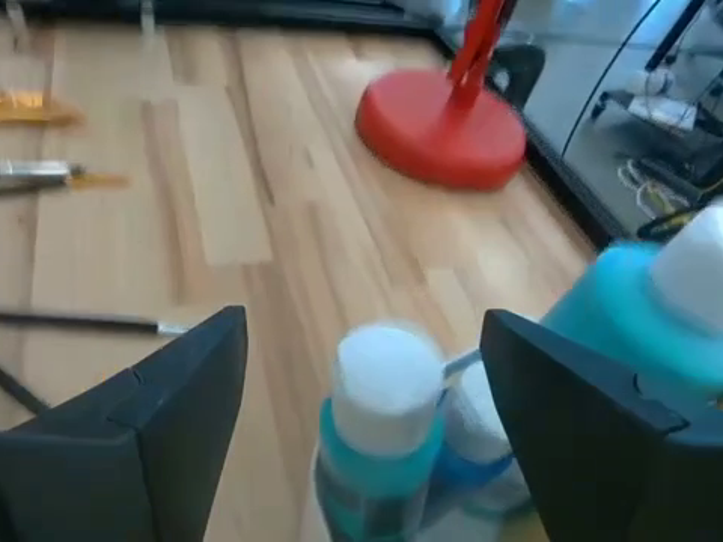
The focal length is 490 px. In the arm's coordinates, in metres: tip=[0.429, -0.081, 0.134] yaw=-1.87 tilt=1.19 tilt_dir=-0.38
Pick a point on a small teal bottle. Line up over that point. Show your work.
Small teal bottle: pixel (380, 423)
Going straight down, the gripper lands at: (365, 378)
Error right in the image ≈ 0.005 m
Error up in the image ≈ -0.008 m
Image right, in the arm's axes = (cos(yaw), sin(yaw)) = (cos(-1.87), sin(-1.87)) = (-0.295, -0.956)
Image up, in the arm's axes = (-sin(yaw), cos(yaw)) = (0.956, -0.295)
Move = error right * image right + error up * image up = 0.005 * (-0.295, -0.956) + (-0.008) * (0.956, -0.295) = (-0.009, -0.002) m
Goal = tip + move = (0.429, -0.081) + (-0.009, -0.002) = (0.420, -0.083) m
Length of the move = sqrt((-0.009)^2 + (-0.002)^2) = 0.009 m
Already lined up (within 0.02 m)? 0.009 < 0.02, so yes
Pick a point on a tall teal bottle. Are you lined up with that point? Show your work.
Tall teal bottle: pixel (660, 307)
Going straight down, the gripper lands at: (365, 378)
Error right in the image ≈ 0.080 m
Error up in the image ≈ 0.023 m
Image right, in the arm's axes = (cos(yaw), sin(yaw)) = (cos(-1.87), sin(-1.87)) = (-0.295, -0.956)
Image up, in the arm's axes = (-sin(yaw), cos(yaw)) = (0.956, -0.295)
Move = error right * image right + error up * image up = 0.080 * (-0.295, -0.956) + 0.023 * (0.956, -0.295) = (-0.002, -0.083) m
Goal = tip + move = (0.429, -0.081) + (-0.002, -0.083) = (0.427, -0.164) m
Length of the move = sqrt((-0.002)^2 + (-0.083)^2) = 0.083 m
Lined up (within 0.02 m)? 0.083 >= 0.02, so no
